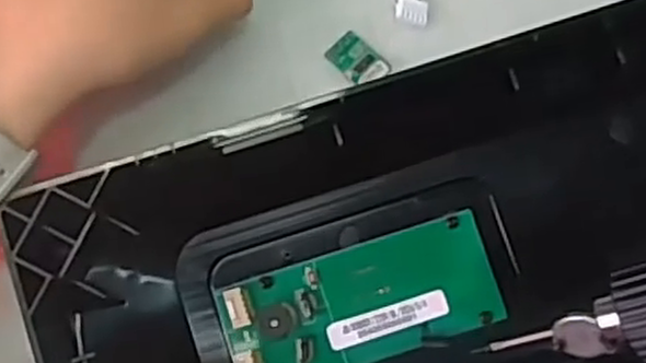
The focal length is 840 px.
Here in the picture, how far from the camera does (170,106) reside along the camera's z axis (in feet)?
1.16

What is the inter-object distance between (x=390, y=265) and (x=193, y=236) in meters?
0.08

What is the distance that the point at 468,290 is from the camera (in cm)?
34.3

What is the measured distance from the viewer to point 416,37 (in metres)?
0.37

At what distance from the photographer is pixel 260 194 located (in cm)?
35.0

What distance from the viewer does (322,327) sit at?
334 mm

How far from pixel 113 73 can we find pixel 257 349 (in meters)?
0.12

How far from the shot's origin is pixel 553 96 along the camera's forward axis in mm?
360

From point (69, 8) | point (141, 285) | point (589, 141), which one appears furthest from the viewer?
point (589, 141)

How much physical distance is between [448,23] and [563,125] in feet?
0.21

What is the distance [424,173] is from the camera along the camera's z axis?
35.8 cm

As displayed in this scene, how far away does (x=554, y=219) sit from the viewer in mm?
361

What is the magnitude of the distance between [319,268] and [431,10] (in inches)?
4.91

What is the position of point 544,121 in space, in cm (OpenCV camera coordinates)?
(9.2, -2.5, 36.0)

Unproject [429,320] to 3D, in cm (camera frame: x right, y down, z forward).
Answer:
(4.3, 5.6, 33.9)

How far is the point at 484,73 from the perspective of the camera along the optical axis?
0.35 m

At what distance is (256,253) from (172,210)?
0.04 m

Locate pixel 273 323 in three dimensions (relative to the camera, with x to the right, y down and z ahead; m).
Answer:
(-0.020, 0.056, 0.330)

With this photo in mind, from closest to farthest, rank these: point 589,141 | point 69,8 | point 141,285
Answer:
1. point 69,8
2. point 141,285
3. point 589,141

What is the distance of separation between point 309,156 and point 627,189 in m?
0.14

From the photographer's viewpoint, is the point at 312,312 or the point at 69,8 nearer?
the point at 69,8
